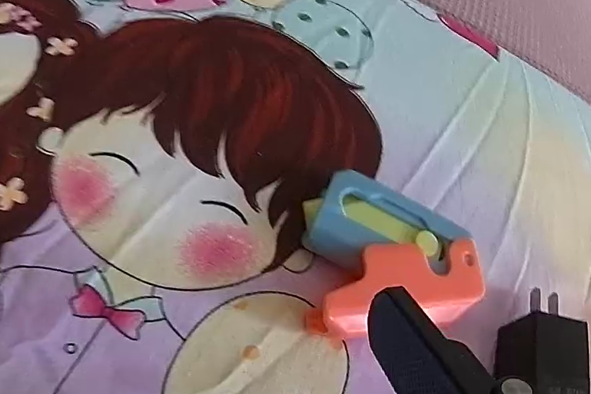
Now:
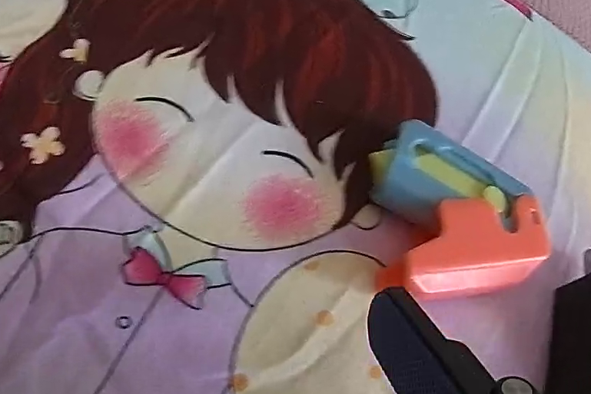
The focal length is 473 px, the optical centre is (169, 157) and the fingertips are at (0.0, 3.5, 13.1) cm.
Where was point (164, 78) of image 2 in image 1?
[116, 135]
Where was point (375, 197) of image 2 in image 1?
[306, 242]
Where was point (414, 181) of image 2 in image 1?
[342, 228]
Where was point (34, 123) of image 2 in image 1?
[2, 174]
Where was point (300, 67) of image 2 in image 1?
[244, 122]
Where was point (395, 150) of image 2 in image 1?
[324, 199]
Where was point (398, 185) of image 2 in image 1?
[325, 232]
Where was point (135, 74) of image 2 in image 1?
[91, 130]
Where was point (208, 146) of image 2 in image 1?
[151, 196]
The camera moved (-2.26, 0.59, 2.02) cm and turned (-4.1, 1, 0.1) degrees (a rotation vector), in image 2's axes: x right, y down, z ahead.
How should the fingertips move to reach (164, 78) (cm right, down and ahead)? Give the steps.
Same point in image 1: (116, 135)
Lens distortion: small
Corrected for the turn = (116, 135) rotated by (4.1, -1, -0.1) degrees = (107, 101)
Parallax in x = 107 - 164 = -57 px
Pixels from centre = 107 - 169 = -62 px
Depth = (focal length * move right - pixels from centre * move ahead) / parallax = (473 * (-2.26) - (-62) * 2.02) / (-57) = (-1068.98 - (-125.24)) / (-57) = -943.74 / (-57) = 16.6 cm
Right of the camera = (x - centre x) * depth / focal length = (164 - 169) * 16.6 / 473 = -0.2 cm
Down from the camera = (y - centre y) * depth / focal length = (78 - 157) * 16.6 / 473 = -2.8 cm
From the fingertips = (right, down, depth) - fingertips = (-0.2, -2.8, 16.6) - (0.0, 3.5, 13.1) = (-0.2, -6.3, 3.5) cm
Between the fingers? no
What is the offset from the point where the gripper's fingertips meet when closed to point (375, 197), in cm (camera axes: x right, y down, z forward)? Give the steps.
Same point in image 1: (306, 242)
Lens distortion: too large to triangulate
Depth: about 14.7 cm
Right of the camera: about 6.9 cm
Down from the camera: about 1.3 cm
From the fingertips = (right, down, depth) - fingertips = (6.9, 1.3, 14.7) - (0.0, 3.5, 13.1) = (6.9, -2.2, 1.6) cm
Between the fingers? no
